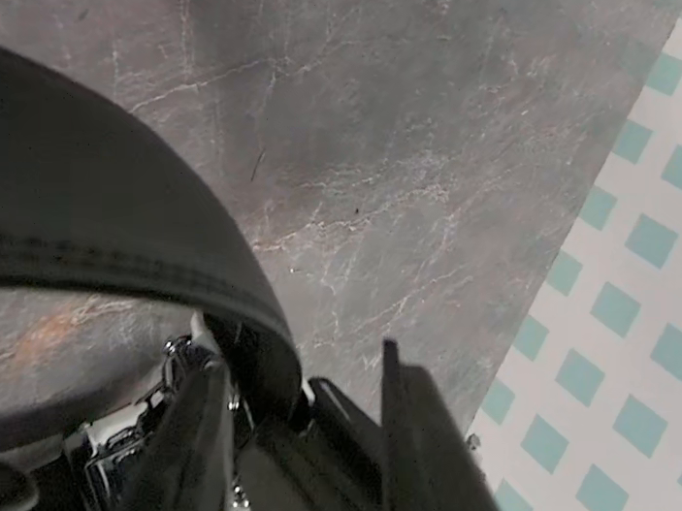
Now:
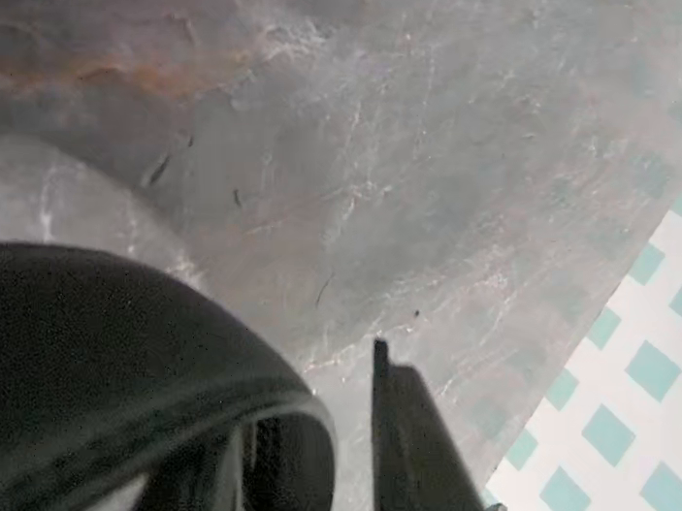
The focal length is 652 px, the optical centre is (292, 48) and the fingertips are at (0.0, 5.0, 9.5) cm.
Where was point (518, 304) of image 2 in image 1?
[464, 224]
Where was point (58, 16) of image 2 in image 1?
out of view
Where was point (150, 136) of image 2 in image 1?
out of view
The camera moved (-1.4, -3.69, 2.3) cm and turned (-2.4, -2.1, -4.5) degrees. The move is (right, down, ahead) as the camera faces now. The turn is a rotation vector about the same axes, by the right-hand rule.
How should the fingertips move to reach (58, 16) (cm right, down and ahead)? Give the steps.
In image 1: out of view, so can't triangulate
Depth: about 8.9 cm
Right of the camera = (x - centre x) * depth / focal length = (58 - 292) * 8.9 / 652 = -3.2 cm
Down from the camera = (y - centre y) * depth / focal length = (16 - 48) * 8.9 / 652 = -0.4 cm
From the fingertips = (right, down, depth) - fingertips = (-3.2, -0.4, 8.9) - (0.0, 5.0, 9.5) = (-3.2, -5.4, -0.6) cm
Between the fingers? no
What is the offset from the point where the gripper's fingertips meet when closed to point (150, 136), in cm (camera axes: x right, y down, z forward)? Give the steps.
In image 1: out of view, so can't triangulate
Depth: about 11.0 cm
Right of the camera = (x - centre x) * depth / focal length = (150 - 292) * 11.0 / 652 = -2.4 cm
Down from the camera = (y - centre y) * depth / focal length = (136 - 48) * 11.0 / 652 = 1.5 cm
From the fingertips = (right, down, depth) - fingertips = (-2.4, 1.5, 11.0) - (0.0, 5.0, 9.5) = (-2.4, -3.5, 1.5) cm
Between the fingers? no
